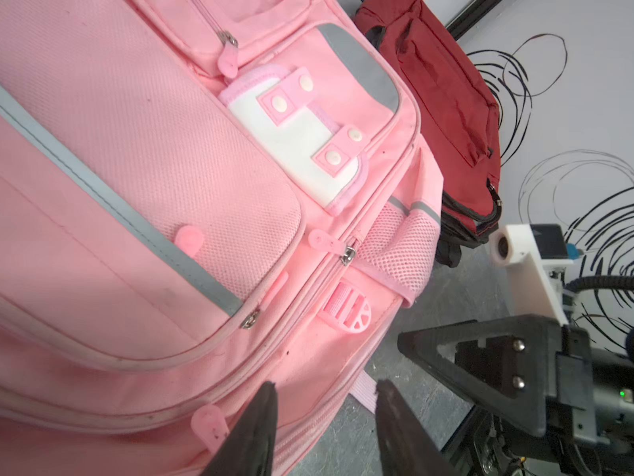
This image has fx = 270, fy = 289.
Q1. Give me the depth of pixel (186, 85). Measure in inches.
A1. 6.7

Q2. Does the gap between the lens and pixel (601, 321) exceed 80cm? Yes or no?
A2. No.

